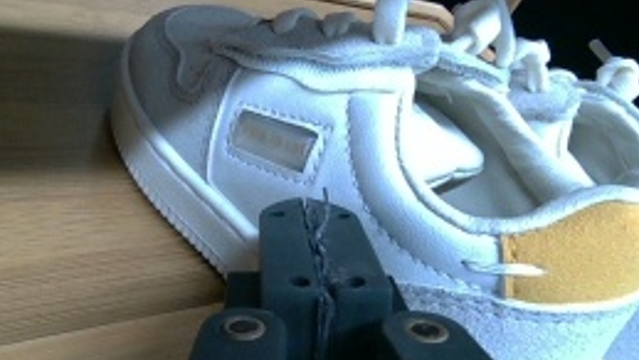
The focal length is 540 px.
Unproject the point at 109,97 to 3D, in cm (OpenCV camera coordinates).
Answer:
(-7.1, -2.8, 17.7)

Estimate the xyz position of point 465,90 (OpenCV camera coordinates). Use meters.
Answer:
(0.039, -0.024, 0.153)

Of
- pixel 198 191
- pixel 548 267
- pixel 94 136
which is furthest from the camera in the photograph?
pixel 94 136

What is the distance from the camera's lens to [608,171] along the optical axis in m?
0.182

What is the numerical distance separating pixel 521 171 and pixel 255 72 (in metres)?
0.067

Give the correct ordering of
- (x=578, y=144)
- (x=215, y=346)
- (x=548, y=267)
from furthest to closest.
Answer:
(x=578, y=144), (x=548, y=267), (x=215, y=346)

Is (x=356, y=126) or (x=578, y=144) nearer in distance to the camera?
(x=356, y=126)

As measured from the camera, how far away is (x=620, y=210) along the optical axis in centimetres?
10.0

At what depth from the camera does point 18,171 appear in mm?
136

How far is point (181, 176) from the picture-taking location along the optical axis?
0.132 m

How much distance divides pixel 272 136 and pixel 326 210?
25 mm

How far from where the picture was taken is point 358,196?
11.2cm

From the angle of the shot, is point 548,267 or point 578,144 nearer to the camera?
point 548,267

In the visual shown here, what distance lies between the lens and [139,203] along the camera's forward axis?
148 mm

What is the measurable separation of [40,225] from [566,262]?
118 millimetres

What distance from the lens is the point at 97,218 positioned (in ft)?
0.451

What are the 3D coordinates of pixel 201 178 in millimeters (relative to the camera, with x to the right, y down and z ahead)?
(-29, 0, 129)

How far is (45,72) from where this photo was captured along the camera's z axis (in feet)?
0.558

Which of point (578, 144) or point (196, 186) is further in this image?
point (578, 144)

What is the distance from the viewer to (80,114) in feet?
0.538

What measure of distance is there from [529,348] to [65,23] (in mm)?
186

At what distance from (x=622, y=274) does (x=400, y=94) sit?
0.056m

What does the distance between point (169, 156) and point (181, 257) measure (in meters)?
0.027
